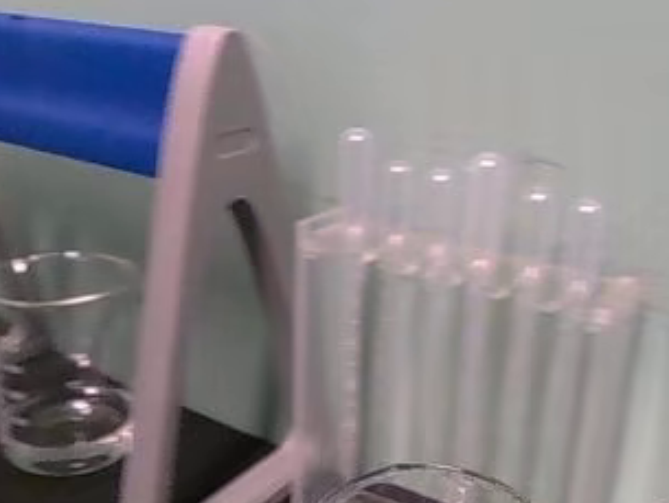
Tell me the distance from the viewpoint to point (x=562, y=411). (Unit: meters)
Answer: Point (x=562, y=411) is at a depth of 0.430 m.
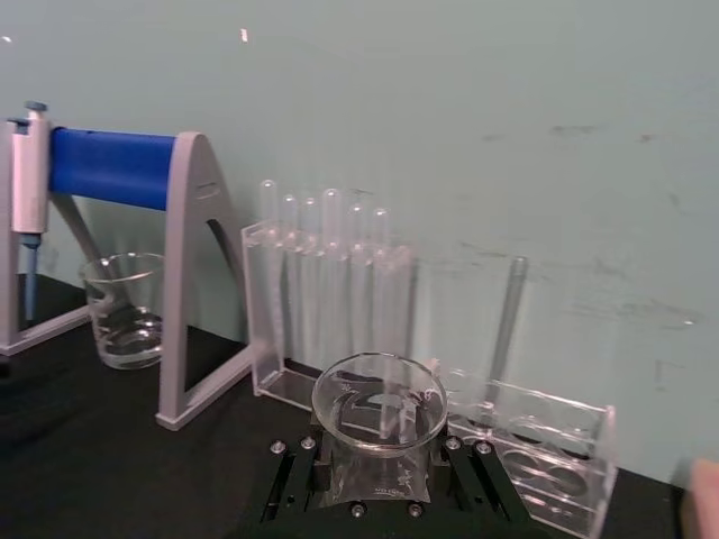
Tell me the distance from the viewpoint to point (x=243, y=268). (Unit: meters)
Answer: Point (x=243, y=268) is at a depth of 0.477 m.
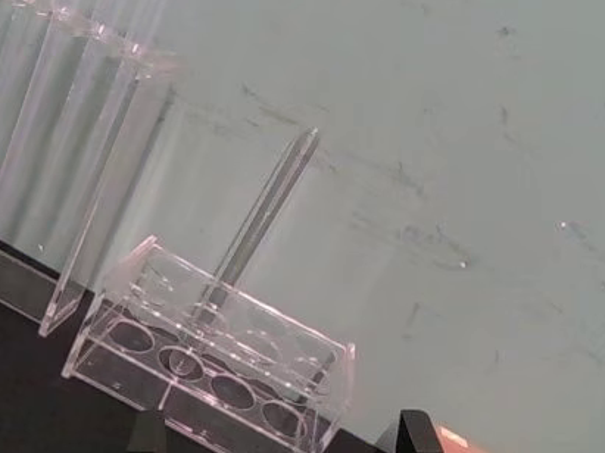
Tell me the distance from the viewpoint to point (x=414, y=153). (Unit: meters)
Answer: Point (x=414, y=153) is at a depth of 0.363 m.
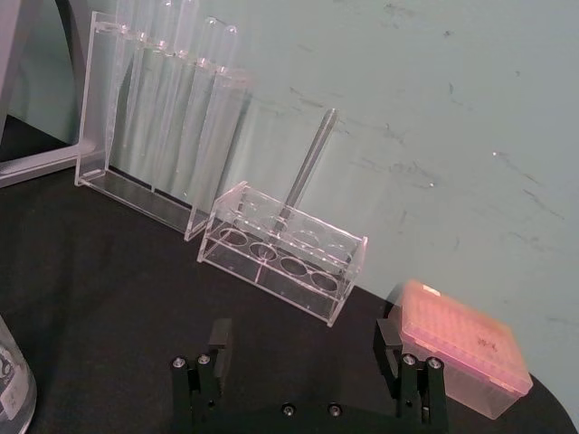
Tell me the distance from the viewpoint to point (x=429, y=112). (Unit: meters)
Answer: Point (x=429, y=112) is at a depth of 0.345 m.
